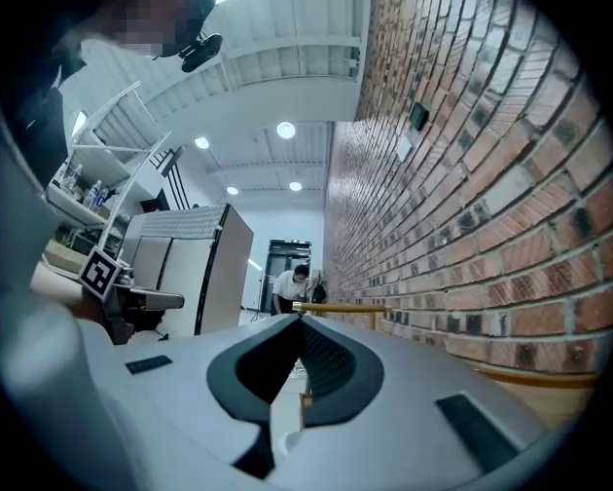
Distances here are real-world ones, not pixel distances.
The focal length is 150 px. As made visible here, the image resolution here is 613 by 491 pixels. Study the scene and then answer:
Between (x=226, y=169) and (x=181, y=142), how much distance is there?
182.52 inches

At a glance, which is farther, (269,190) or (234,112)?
(269,190)

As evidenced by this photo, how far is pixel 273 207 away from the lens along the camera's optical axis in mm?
6509

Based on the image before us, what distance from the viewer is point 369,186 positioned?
38.24 inches

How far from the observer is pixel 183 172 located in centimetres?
390.5

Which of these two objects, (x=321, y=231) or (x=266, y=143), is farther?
(x=321, y=231)

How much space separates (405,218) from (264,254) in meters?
5.76

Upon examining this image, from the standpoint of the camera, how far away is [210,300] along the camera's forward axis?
4.511 feet

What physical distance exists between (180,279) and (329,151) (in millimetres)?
4916

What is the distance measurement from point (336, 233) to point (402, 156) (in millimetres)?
2080

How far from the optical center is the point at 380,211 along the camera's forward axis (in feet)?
2.58

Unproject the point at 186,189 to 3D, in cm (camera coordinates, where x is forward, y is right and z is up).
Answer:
(417.8, -429.8, 198.6)

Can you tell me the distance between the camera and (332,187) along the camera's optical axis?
3.45 metres

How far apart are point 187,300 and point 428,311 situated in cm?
194.3

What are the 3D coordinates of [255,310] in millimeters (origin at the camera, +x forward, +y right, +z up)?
(5094, -1904, -2432)

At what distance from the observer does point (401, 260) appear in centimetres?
56.5

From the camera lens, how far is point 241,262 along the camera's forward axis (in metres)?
2.06

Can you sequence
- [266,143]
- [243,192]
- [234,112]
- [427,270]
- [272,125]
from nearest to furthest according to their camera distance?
[427,270], [234,112], [272,125], [266,143], [243,192]

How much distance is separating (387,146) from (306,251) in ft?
17.73

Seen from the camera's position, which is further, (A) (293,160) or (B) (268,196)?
(B) (268,196)

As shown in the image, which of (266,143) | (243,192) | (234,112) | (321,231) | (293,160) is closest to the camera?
(234,112)

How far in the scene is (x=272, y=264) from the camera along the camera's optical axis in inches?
231.90

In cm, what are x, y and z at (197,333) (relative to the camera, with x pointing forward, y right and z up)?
(115.1, -109.9, -89.6)
